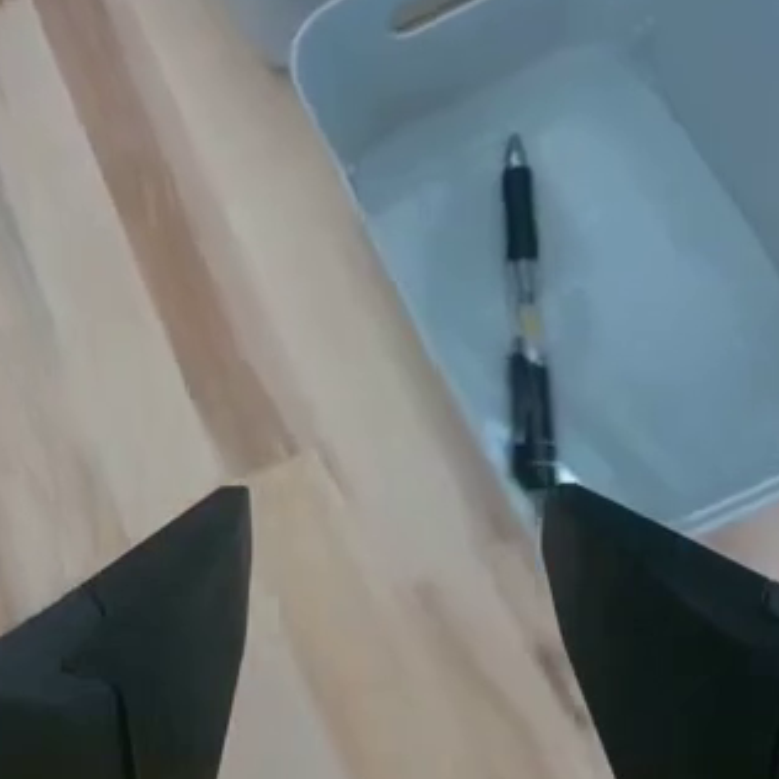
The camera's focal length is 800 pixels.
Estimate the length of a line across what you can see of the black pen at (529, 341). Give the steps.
Real size ≈ 13.4 cm
Endpoints: (524, 148), (534, 488)
Apparent size = √((534 - 524)² + (488 - 148)²) = 340 px
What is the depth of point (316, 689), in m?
0.283
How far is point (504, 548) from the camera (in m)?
0.284
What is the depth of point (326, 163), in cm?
33.8
